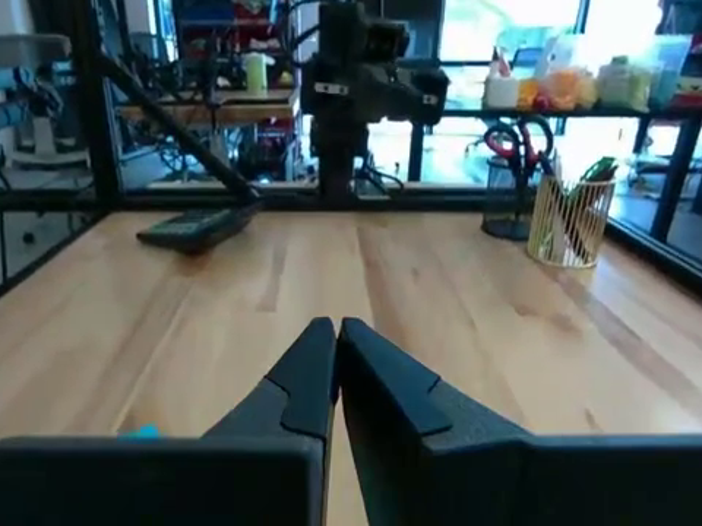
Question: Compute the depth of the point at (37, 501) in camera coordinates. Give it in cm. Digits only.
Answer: 3.2

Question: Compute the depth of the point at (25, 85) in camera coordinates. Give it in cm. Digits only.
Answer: 75.8

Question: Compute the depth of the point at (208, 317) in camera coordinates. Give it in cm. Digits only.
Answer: 45.4

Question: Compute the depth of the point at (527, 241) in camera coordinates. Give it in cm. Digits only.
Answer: 65.8

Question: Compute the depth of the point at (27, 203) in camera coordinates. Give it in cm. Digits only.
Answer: 74.4

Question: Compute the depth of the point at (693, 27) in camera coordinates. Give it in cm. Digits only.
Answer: 319.2

